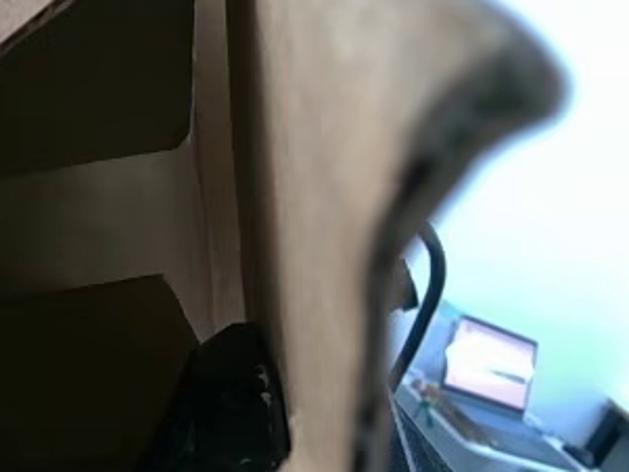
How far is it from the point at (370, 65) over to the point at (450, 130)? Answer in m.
Around 0.010 metres

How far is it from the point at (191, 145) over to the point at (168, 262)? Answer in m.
Around 0.024 metres

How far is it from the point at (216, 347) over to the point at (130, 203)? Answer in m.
Around 0.056 metres

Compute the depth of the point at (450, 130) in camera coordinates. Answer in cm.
Around 5.3 centimetres

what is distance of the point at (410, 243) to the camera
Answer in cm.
Around 5.7 centimetres

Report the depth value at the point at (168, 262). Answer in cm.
Around 13.6 centimetres

